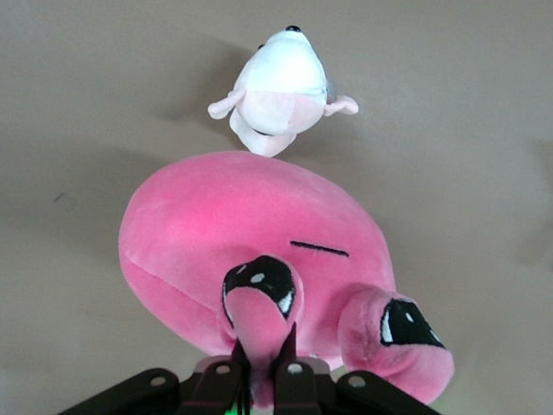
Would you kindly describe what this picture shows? A large pink plush toy with black-and-white eyes is at the black gripper, and a smaller white plush toy with pale pink parts lies beyond it on a plain light surface.
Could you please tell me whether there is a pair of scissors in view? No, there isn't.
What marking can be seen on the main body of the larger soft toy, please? A short, thin black line
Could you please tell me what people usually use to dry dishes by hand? A dish towel
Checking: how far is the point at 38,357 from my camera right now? 56.5 centimetres
